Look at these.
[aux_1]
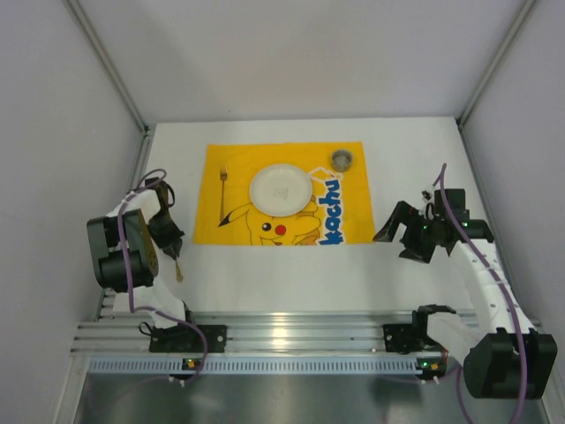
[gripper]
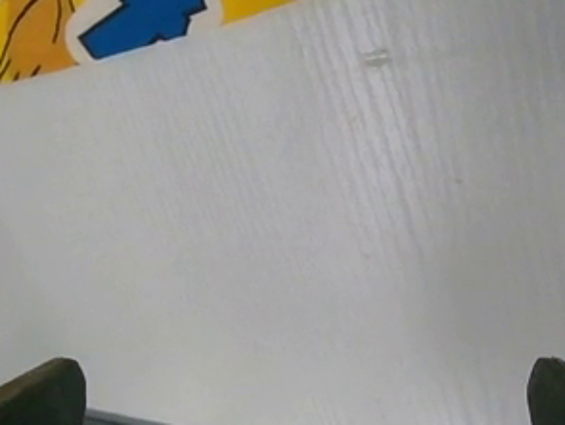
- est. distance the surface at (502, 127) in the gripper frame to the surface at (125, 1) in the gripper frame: 5.9 in.
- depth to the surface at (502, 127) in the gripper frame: 8.8 in.
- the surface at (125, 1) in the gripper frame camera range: 11.4 in.
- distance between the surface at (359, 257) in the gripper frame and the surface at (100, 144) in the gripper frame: 5.2 in.
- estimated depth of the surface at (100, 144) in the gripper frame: 13.2 in.
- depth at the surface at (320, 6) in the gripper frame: 9.5 in.
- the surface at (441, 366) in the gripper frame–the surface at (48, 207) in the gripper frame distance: 8.4 in.
